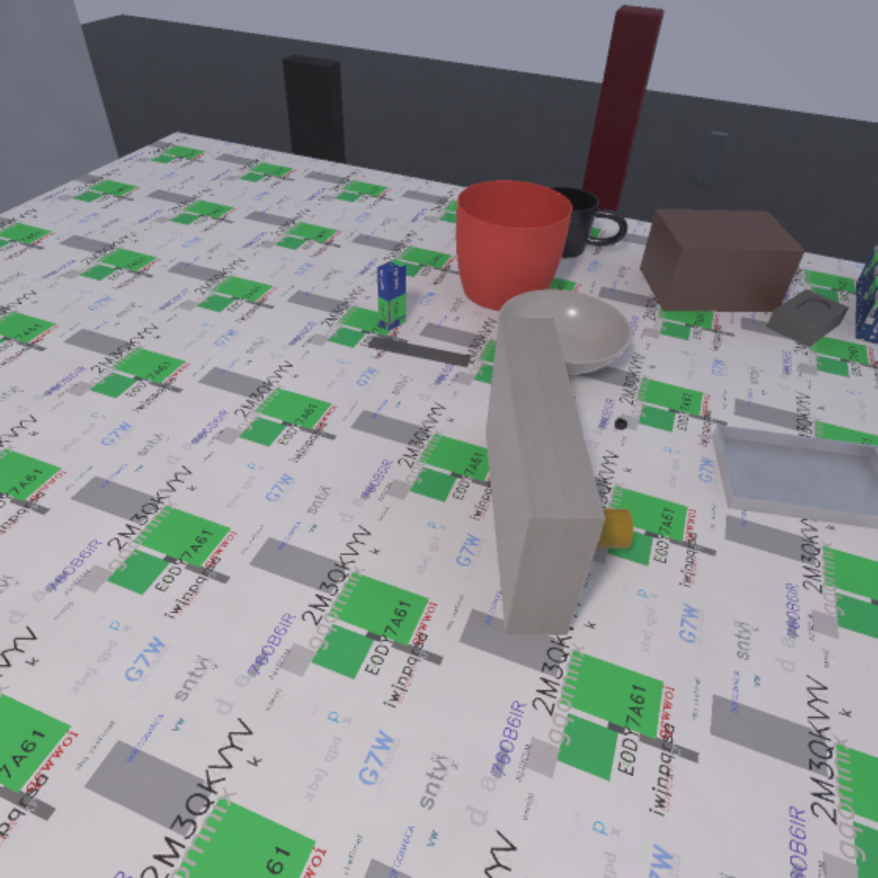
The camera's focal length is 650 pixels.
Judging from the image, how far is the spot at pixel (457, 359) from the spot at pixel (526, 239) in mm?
133

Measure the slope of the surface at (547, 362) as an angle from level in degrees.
0

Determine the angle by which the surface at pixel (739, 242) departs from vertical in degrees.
88

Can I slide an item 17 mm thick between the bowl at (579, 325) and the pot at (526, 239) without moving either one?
No

